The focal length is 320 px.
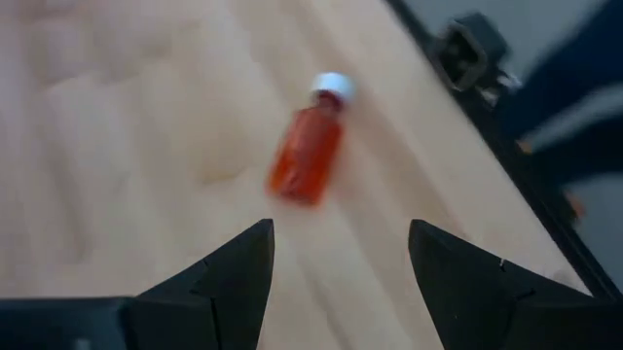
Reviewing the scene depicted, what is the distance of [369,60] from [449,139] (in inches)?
4.15

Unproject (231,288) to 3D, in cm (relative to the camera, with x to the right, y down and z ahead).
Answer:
(-1.7, 2.3, 6.6)

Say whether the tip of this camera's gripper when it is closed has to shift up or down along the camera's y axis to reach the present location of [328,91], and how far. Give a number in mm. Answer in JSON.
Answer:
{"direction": "up", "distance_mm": 90}

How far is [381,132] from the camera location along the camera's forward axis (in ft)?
0.913

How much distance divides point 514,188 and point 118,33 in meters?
0.387

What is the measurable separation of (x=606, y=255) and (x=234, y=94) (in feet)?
1.129

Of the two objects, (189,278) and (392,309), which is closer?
(189,278)

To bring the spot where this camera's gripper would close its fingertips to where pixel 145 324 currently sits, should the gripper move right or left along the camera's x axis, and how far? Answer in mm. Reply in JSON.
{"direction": "left", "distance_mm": 31}

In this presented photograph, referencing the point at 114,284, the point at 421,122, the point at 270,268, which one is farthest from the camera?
the point at 421,122

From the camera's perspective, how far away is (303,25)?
1.018 feet

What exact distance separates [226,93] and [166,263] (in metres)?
0.151

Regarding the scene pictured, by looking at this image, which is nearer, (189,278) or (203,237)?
(189,278)

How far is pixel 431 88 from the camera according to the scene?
296 mm

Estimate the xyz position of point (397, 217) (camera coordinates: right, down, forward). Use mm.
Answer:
(68, 31, 255)

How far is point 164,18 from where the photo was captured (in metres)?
0.303

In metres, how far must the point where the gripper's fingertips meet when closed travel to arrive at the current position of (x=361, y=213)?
0.148

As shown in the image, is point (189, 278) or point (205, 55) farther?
point (205, 55)

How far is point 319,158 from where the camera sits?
0.784 ft

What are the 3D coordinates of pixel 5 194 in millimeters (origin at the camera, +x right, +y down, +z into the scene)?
(-239, 13, 241)

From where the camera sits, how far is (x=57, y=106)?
26.7 centimetres

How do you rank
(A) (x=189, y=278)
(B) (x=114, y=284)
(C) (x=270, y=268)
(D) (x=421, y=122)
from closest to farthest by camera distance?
(A) (x=189, y=278)
(C) (x=270, y=268)
(B) (x=114, y=284)
(D) (x=421, y=122)

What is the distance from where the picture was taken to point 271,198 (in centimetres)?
25.3

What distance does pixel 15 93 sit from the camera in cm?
26.8

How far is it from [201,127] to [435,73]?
224 mm

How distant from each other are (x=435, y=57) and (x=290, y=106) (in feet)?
0.481

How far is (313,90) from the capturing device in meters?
0.287

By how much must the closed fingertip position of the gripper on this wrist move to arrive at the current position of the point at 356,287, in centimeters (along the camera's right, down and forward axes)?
(2.2, 6.3, 12.7)
